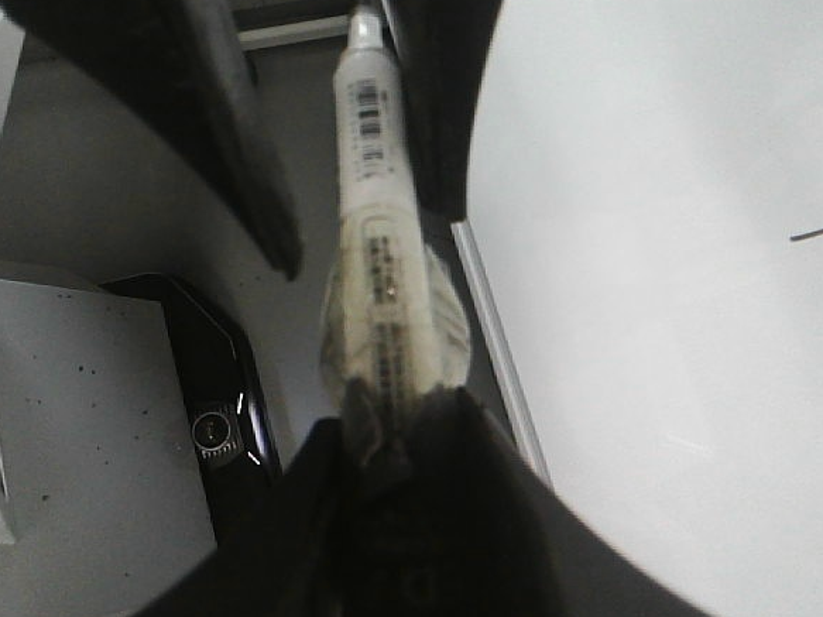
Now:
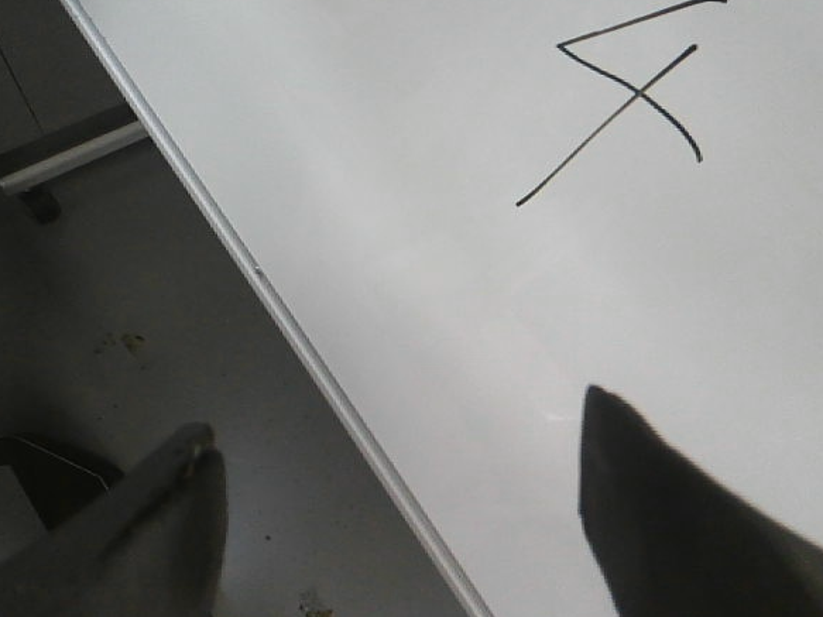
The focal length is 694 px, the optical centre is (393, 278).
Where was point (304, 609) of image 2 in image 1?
hidden
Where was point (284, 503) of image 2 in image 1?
hidden
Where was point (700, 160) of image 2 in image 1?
out of view
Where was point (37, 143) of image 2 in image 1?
[256, 11]
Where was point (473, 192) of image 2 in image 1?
[737, 206]
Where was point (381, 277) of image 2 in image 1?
[593, 259]
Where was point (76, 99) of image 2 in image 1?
out of view
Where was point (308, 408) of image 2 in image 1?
hidden
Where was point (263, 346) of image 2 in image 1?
hidden
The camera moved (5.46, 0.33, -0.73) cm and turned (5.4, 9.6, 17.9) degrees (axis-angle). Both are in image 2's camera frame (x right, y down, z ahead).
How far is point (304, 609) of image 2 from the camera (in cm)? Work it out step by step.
Same point in image 1: hidden, so can't triangulate
Depth ≈ 106.0 cm
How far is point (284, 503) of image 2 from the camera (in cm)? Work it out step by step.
Same point in image 1: hidden, so can't triangulate
Depth ≈ 112.0 cm
